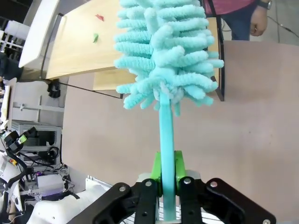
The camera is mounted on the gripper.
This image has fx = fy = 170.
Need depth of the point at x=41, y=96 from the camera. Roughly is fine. 2577 millimetres
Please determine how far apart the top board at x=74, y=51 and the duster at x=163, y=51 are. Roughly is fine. 293 millimetres
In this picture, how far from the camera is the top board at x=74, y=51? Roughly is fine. 333 millimetres
